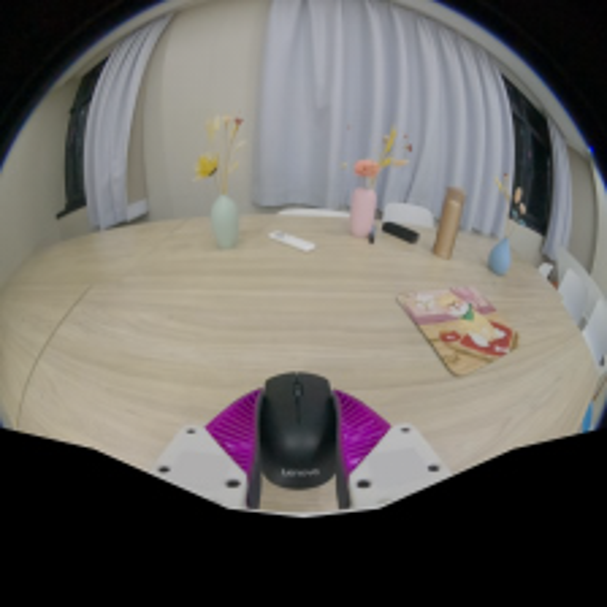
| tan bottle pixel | column 451, row 223 |
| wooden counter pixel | column 163, row 340 |
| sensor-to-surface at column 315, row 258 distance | 54 cm |
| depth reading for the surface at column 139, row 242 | 62 cm |
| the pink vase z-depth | 61 cm |
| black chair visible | no |
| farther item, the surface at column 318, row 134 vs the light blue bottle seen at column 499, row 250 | the surface at column 318, row 134 |
